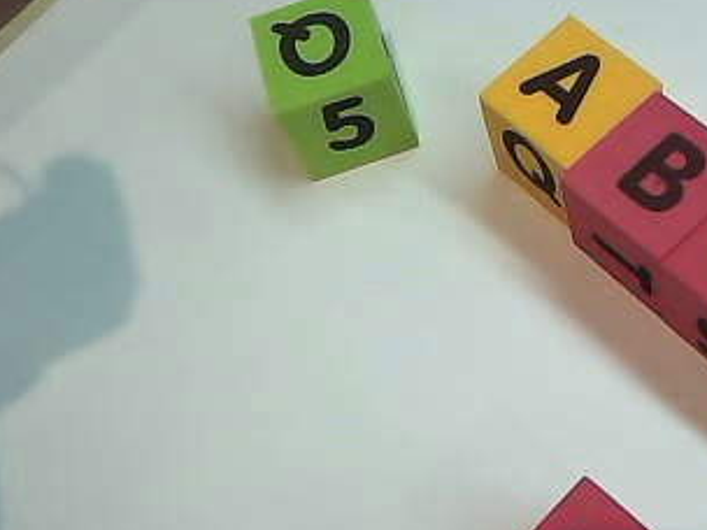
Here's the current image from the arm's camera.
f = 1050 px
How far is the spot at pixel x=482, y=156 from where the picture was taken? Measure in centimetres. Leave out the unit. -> 45.0
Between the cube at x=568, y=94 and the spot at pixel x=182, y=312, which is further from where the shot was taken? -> spot at pixel x=182, y=312
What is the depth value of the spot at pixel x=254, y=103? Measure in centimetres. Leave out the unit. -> 49.9
